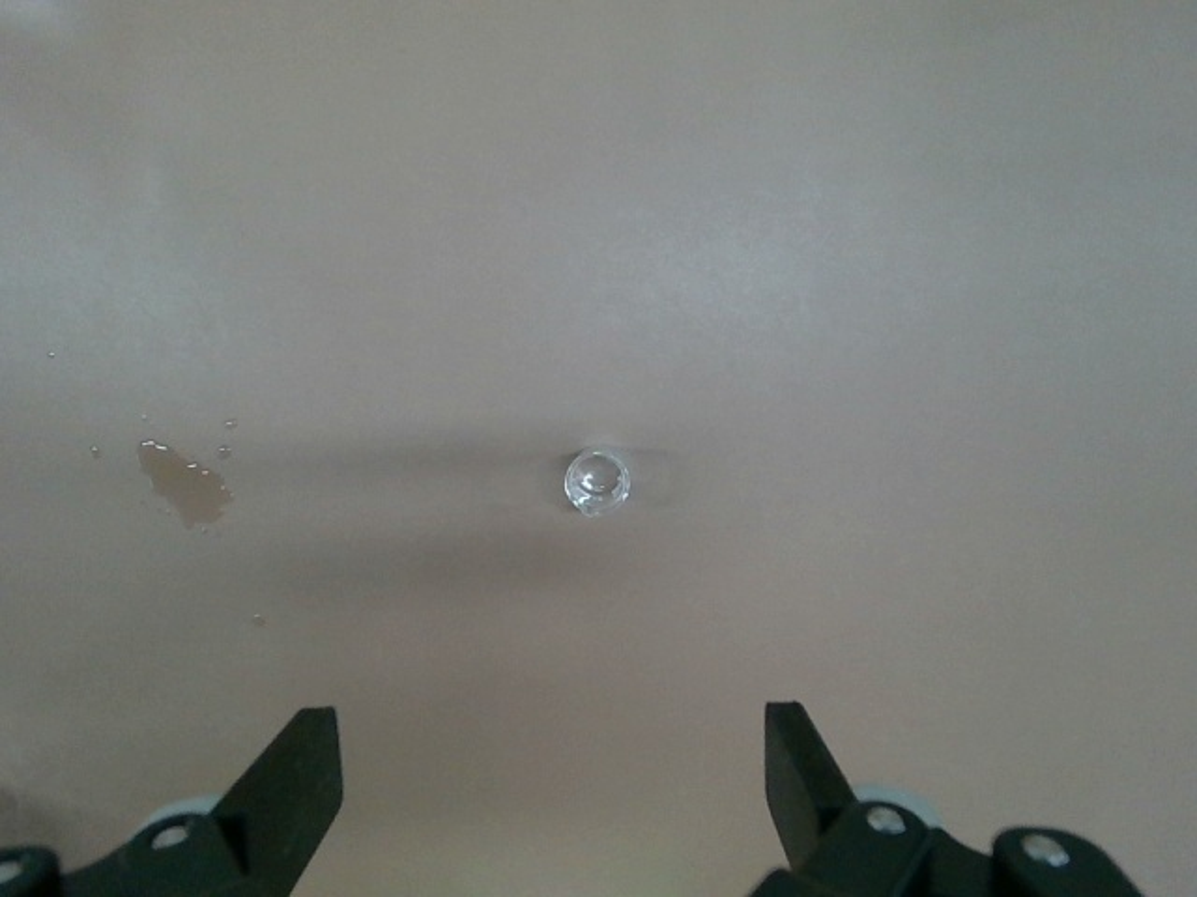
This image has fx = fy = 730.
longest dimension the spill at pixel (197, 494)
The length of the spill at pixel (197, 494) is about 90 mm.

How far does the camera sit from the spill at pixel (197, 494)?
The estimated depth of the spill at pixel (197, 494) from the camera is 631 mm.

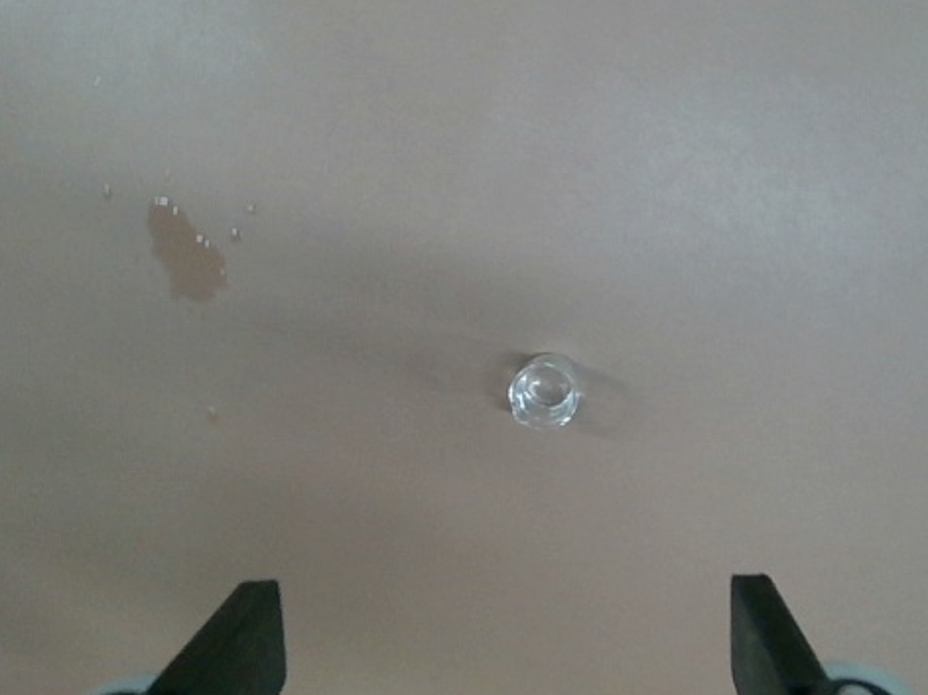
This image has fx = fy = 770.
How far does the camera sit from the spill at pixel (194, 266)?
The estimated depth of the spill at pixel (194, 266) from the camera is 626 mm.

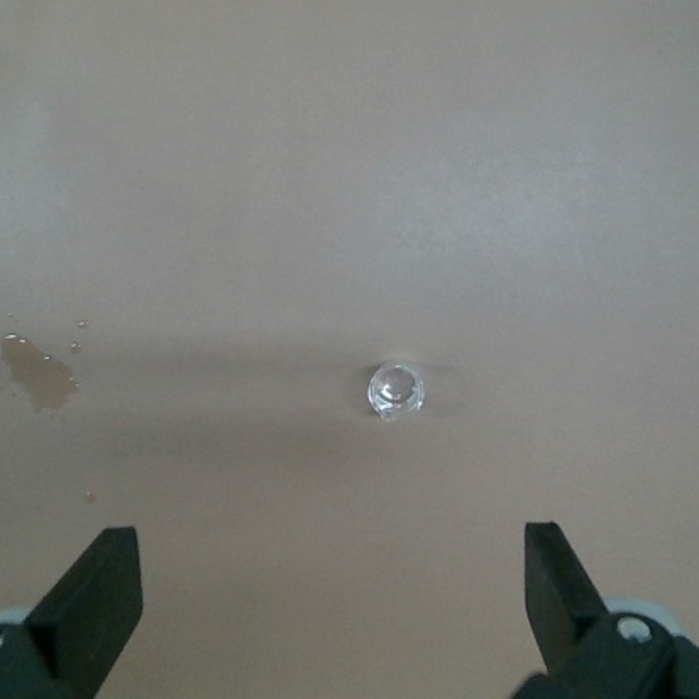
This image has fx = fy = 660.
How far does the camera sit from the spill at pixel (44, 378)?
The estimated depth of the spill at pixel (44, 378) from the camera is 661 mm.

